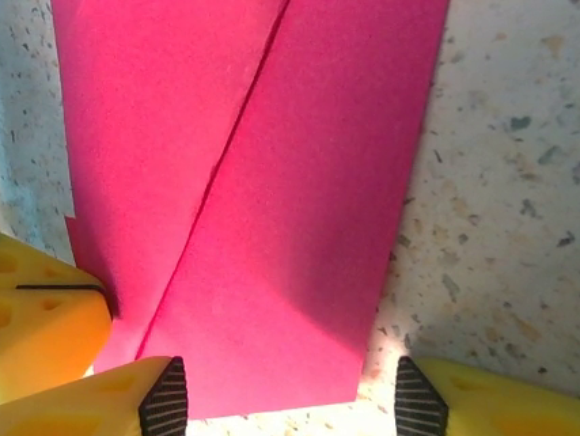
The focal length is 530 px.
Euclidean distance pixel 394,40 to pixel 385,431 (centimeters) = 7
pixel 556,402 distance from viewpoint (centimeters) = 7
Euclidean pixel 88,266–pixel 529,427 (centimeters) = 12
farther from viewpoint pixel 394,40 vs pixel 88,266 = pixel 88,266
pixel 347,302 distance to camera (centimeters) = 10
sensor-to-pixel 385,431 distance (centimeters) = 10
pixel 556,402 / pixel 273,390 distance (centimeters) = 6
